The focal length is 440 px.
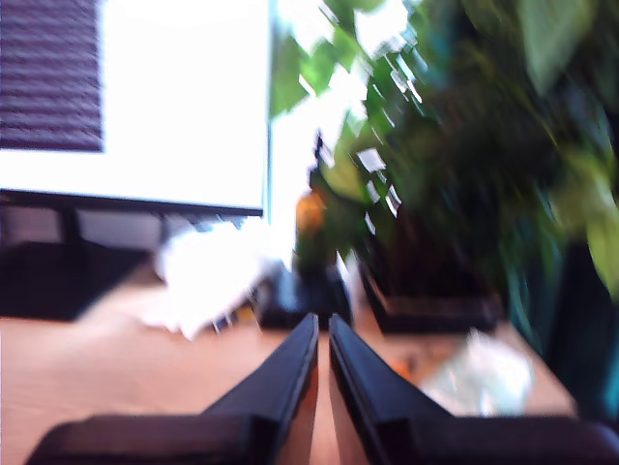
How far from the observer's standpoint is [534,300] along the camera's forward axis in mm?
526

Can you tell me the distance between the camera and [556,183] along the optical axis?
370 mm

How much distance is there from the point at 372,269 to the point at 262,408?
0.426 metres

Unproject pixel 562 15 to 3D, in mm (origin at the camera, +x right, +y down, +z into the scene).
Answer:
(103, -90, 184)

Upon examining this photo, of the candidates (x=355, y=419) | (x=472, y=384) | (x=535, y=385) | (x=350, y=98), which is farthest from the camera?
(x=350, y=98)

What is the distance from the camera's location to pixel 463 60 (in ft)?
1.260

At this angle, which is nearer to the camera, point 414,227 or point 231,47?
point 231,47

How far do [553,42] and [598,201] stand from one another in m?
0.192

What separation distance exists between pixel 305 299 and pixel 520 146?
250 mm

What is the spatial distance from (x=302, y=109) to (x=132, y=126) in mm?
199

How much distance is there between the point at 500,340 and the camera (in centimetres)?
44.9

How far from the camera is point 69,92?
41.7 cm

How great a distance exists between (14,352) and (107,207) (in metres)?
0.155

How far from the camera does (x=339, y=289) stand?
0.496 metres

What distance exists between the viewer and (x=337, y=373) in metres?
0.105

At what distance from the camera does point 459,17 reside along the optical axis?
395 millimetres

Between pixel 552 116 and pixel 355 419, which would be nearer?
pixel 355 419

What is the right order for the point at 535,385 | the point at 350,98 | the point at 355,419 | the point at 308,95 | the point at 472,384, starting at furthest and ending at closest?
the point at 350,98 → the point at 308,95 → the point at 535,385 → the point at 472,384 → the point at 355,419

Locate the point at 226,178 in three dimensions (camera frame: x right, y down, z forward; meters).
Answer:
(-0.086, -0.052, 0.428)

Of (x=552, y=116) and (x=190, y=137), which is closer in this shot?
(x=552, y=116)

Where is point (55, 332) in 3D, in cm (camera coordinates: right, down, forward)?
(-25.4, 9.8, 43.3)

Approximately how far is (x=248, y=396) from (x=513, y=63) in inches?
14.33

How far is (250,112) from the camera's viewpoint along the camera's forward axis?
1.348ft
